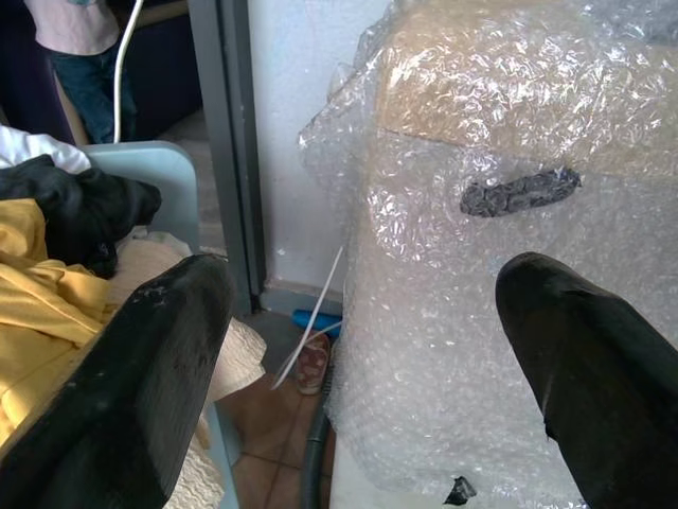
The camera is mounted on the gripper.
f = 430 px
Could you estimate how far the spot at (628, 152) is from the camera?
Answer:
18.7 centimetres.
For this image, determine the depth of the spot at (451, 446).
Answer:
29.8 centimetres.
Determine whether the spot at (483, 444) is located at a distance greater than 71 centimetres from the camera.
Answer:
No.
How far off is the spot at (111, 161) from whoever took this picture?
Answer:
43.5 centimetres.
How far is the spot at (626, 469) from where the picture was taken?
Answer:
6.1 centimetres.
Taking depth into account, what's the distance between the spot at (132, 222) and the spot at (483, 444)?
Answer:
33.5 centimetres.
